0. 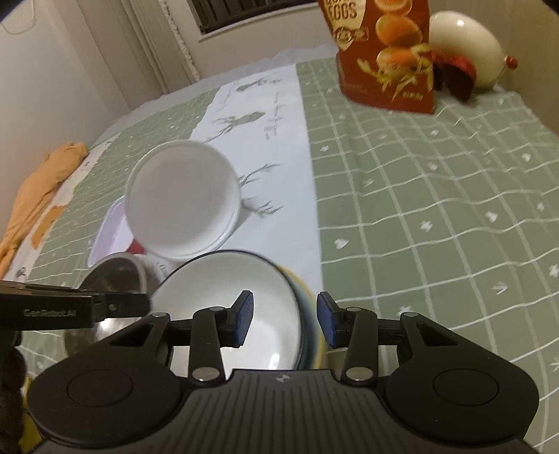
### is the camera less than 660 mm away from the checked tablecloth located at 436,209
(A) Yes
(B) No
(A)

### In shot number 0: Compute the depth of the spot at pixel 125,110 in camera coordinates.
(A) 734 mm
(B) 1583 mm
(B)

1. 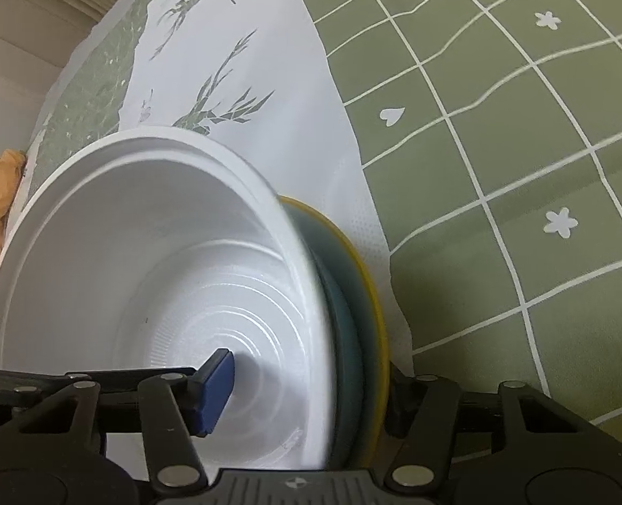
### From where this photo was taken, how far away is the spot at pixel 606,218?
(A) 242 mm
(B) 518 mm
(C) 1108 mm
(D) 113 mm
(D)

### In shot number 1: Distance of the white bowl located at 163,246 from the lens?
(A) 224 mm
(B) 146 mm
(B)

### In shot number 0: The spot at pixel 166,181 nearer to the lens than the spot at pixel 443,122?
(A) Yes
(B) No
(A)

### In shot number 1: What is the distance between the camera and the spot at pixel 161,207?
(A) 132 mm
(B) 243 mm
(A)

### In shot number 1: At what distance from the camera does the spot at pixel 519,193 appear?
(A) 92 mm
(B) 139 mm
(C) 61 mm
(B)

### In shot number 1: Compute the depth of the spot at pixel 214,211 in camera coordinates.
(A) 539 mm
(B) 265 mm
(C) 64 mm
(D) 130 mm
(D)

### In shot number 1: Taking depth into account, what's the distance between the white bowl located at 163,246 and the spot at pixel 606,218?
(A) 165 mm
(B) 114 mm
(A)

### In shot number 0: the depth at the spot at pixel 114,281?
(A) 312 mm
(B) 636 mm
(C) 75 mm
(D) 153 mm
(A)

